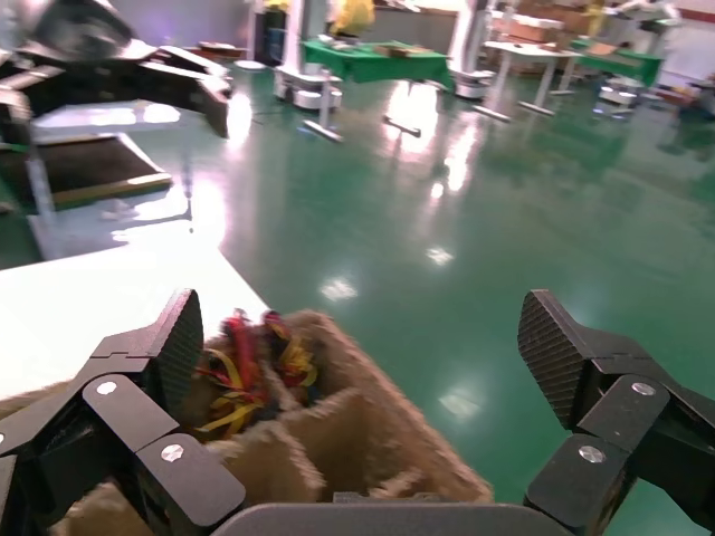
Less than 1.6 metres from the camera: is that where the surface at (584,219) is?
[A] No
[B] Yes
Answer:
[A] No
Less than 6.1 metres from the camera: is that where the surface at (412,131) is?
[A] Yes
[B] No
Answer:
[A] Yes
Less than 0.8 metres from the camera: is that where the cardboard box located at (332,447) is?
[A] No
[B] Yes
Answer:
[B] Yes
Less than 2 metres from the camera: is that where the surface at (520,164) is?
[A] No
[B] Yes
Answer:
[A] No
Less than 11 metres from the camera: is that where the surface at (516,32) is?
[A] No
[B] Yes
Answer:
[B] Yes
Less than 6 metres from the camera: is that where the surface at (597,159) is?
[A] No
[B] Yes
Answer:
[B] Yes
